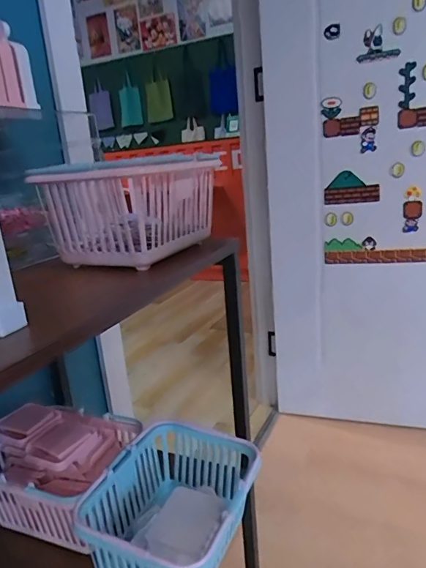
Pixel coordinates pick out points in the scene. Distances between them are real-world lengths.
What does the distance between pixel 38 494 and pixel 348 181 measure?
3.681 ft

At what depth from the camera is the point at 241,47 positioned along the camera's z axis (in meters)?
1.26

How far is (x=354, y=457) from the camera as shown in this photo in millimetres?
1345

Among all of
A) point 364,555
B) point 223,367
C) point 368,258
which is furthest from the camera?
point 223,367

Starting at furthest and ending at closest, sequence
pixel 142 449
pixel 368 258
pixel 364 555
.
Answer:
pixel 368 258 → pixel 364 555 → pixel 142 449

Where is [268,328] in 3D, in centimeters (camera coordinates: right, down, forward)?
(19.4, 15.4, 150.8)

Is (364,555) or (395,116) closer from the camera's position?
(364,555)

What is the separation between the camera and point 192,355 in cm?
187.3

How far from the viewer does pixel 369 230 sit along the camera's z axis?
1.27 meters

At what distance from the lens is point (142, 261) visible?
35.1 cm

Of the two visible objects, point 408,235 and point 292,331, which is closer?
point 408,235

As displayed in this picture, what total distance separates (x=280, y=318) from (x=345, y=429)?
0.43m

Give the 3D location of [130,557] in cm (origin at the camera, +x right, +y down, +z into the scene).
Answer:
(-6.3, 20.9, 33.2)

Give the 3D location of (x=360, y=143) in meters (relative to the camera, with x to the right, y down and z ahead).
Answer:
(0.408, -0.390, 1.203)

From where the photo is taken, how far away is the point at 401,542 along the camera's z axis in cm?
107.4

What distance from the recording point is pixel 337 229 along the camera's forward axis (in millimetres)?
1300

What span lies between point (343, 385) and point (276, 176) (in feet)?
2.39

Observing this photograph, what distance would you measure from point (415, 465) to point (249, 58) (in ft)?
4.26

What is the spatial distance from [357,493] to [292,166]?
3.105 feet

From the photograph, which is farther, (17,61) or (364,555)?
(364,555)

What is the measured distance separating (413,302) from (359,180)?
43.7cm

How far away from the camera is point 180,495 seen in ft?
1.32

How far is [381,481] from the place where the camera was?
125.9 cm
